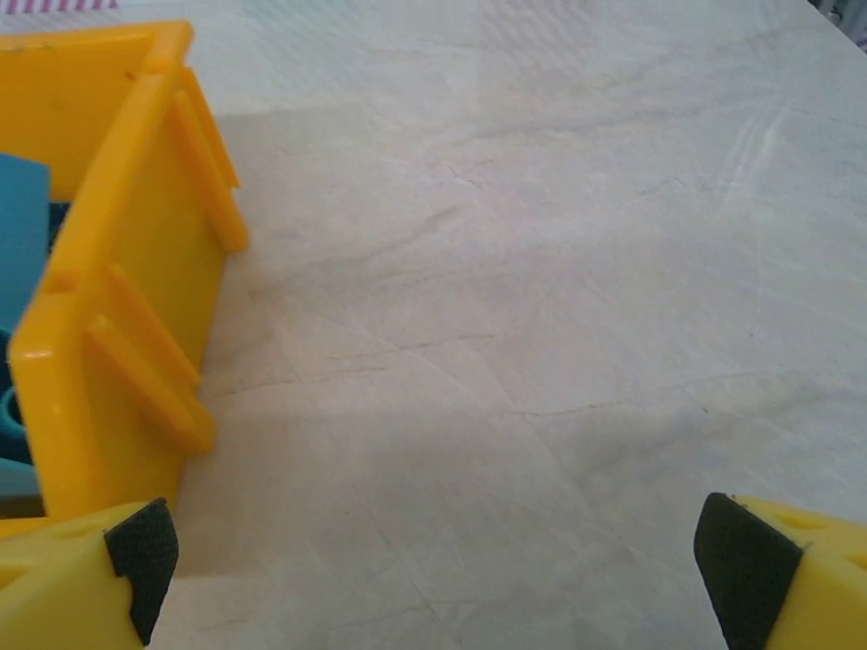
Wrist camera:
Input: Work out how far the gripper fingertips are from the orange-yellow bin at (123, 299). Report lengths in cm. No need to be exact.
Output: The gap is 9 centimeters.
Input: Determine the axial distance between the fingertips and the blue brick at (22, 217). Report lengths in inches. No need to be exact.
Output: 4 inches or so.
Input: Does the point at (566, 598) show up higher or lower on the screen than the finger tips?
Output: The point at (566, 598) is lower in the picture.
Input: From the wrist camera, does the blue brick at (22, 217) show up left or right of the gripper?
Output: That's left.
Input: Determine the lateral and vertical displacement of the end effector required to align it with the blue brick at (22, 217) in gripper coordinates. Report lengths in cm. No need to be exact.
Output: Move the gripper 13 centimeters left and 3 centimeters up.
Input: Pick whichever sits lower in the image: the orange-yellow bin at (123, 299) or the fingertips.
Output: The fingertips are lower in the image.
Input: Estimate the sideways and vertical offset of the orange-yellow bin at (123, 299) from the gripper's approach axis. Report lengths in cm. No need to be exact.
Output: You'd move 7 centimeters left and 2 centimeters up.
